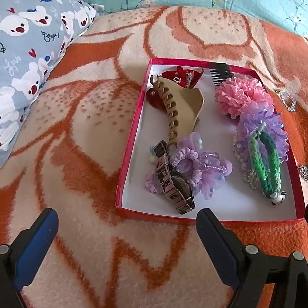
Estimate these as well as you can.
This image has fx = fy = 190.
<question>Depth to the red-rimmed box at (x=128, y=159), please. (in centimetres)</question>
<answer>20.4 cm</answer>
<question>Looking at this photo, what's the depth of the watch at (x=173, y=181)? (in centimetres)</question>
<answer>18.2 cm</answer>
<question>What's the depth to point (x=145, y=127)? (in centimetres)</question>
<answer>25.7 cm</answer>
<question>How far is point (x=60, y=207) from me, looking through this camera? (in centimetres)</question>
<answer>18.7 cm</answer>
